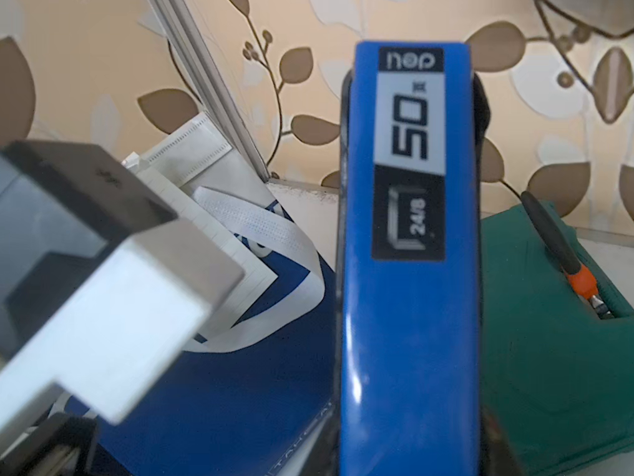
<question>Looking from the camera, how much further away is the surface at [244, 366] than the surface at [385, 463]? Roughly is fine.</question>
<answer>Around 30 centimeters.</answer>
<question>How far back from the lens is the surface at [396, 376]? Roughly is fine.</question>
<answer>Around 7 centimeters.</answer>
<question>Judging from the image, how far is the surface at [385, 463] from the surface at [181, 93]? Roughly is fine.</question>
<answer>Around 73 centimeters.</answer>
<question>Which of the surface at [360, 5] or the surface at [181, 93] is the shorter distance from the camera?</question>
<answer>The surface at [360, 5].</answer>
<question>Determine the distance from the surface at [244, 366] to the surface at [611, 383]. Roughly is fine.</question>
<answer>Around 29 centimeters.</answer>
